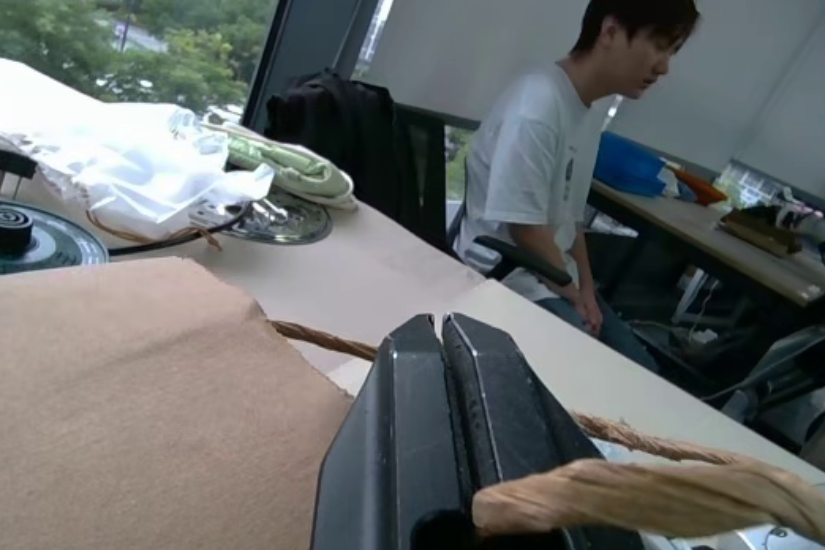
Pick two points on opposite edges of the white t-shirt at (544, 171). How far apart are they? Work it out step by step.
Real size ≈ 27.8 cm
Edge pixels: (466, 159), (590, 178)
Apparent size = √((590 - 466)² + (178 - 159)²) = 125 px
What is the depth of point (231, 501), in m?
0.096
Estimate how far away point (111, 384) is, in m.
0.116
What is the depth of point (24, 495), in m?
0.095
